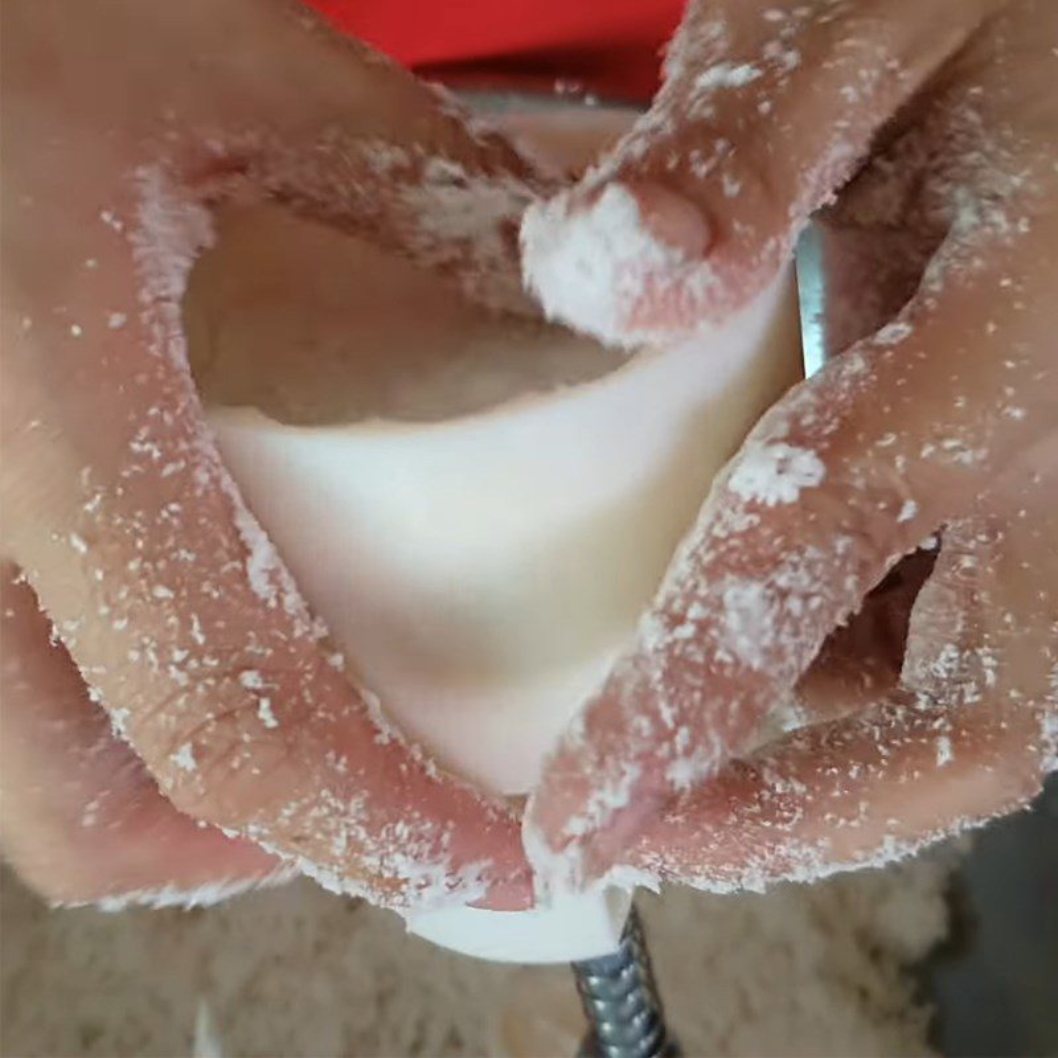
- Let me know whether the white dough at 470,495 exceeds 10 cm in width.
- no
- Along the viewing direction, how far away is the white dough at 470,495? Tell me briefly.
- The white dough at 470,495 is at a depth of 0.305 m.
